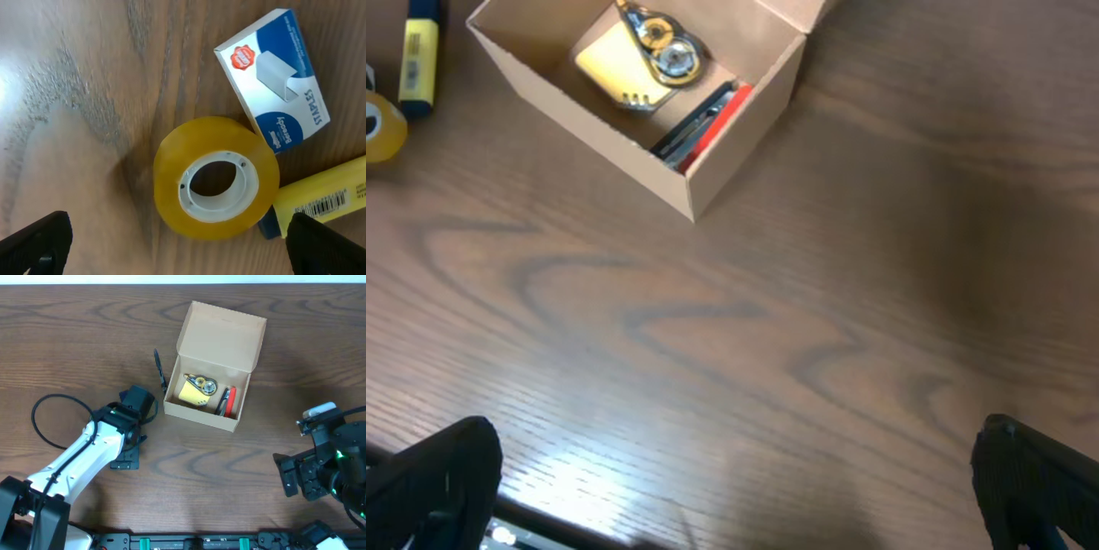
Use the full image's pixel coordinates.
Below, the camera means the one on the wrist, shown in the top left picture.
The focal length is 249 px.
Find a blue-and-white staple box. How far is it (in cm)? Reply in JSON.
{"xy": [274, 77], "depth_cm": 9.6}
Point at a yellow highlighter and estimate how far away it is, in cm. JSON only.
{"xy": [349, 190], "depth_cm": 12.0}
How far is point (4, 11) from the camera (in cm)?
9.0
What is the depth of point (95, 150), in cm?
11.2
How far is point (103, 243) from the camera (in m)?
0.131
